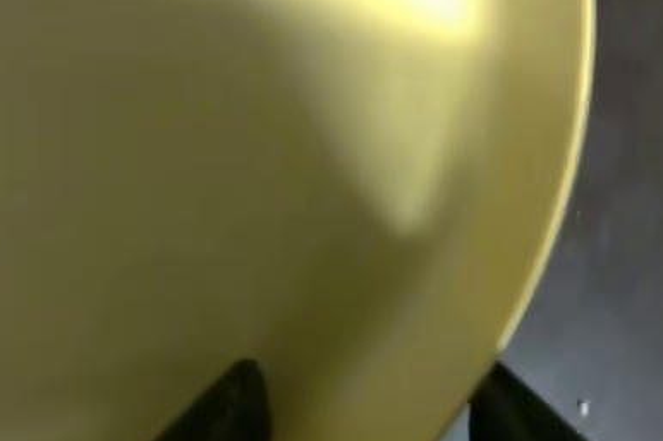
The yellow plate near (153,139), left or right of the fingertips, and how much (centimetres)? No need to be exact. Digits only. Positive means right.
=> -3
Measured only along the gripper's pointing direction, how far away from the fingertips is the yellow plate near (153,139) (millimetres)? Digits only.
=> 13
